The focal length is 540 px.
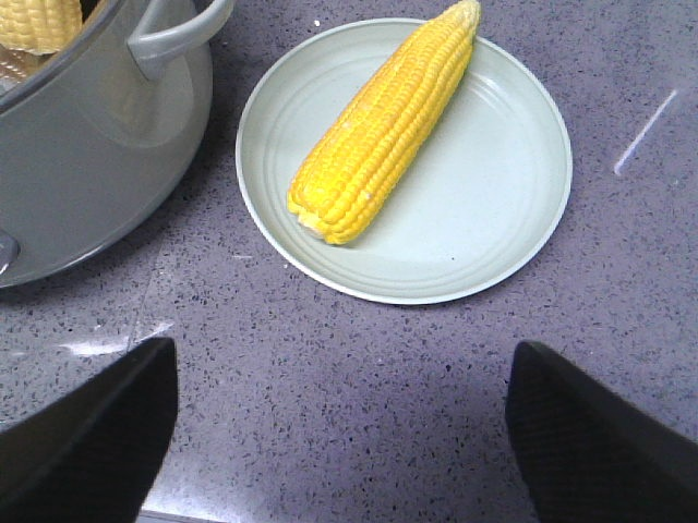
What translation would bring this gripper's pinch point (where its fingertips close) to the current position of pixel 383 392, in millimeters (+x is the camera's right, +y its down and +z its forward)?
(18, 50, 170)

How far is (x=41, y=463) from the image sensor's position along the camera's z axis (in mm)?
69

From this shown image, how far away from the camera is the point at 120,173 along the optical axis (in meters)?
0.26

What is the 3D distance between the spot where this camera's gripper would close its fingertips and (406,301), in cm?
16.4

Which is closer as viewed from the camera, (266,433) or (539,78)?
(266,433)

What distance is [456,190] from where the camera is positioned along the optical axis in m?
0.33

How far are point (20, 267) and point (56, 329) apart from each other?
0.05 m

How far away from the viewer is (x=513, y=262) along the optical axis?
0.29 m

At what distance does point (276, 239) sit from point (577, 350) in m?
0.18

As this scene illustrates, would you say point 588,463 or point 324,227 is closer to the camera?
point 588,463

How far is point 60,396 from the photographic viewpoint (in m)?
0.29

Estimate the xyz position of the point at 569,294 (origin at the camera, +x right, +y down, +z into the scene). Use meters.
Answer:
(0.127, 0.029, 0.314)

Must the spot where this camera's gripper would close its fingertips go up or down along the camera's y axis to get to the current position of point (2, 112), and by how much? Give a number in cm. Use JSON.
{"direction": "up", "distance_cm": 7.9}

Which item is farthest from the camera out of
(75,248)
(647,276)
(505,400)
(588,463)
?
(647,276)

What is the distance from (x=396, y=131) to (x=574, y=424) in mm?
227

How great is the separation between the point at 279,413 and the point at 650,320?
0.21 m

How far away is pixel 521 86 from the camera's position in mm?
343

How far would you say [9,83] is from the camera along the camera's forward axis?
0.32m

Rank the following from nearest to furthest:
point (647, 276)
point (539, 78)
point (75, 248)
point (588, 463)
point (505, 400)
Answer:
1. point (588, 463)
2. point (75, 248)
3. point (505, 400)
4. point (647, 276)
5. point (539, 78)

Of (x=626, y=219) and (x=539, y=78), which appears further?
(x=539, y=78)

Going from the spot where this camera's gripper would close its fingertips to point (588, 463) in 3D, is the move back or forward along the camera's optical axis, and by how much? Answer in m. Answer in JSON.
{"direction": "back", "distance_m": 0.032}

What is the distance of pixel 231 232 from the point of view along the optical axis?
0.33 metres

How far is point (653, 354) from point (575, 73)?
199 mm

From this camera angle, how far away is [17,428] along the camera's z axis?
79 mm

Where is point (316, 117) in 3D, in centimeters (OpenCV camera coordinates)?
(-2.2, -8.3, 35.1)

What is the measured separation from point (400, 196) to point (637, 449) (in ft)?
0.85

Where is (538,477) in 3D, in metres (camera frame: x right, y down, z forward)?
(0.037, 0.046, 0.107)
